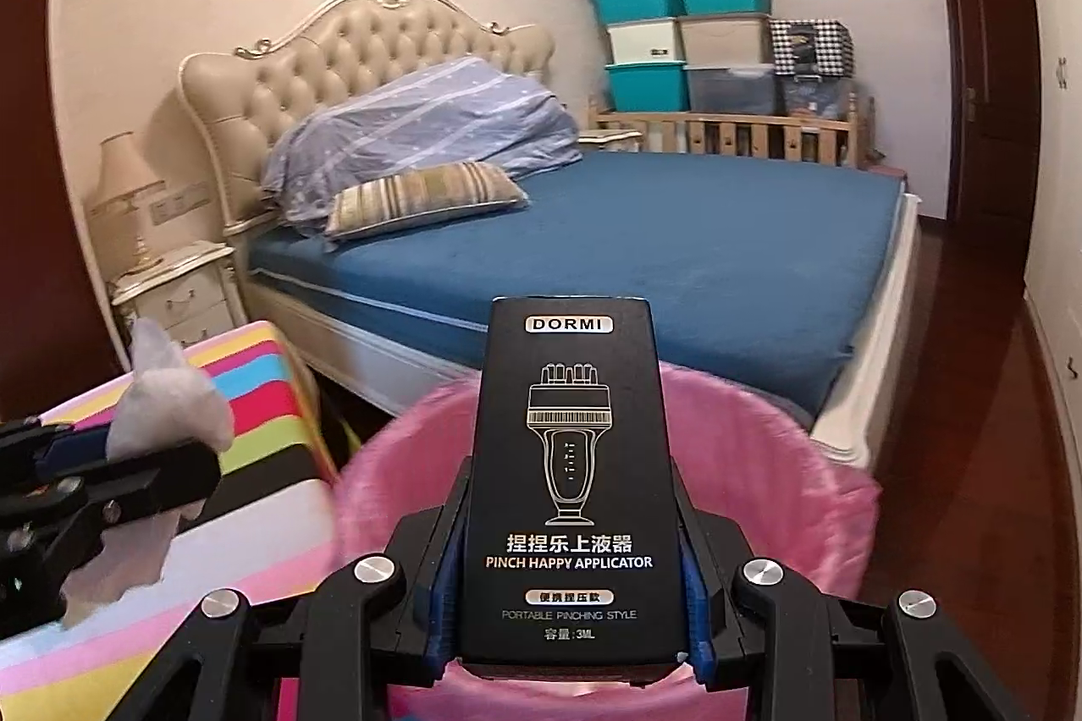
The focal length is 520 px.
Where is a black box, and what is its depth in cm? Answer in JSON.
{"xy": [571, 578], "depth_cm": 7.7}
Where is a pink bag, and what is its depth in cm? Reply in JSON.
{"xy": [749, 464], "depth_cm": 28.5}
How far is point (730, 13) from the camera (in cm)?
247.3
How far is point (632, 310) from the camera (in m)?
0.112
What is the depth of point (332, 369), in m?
1.438
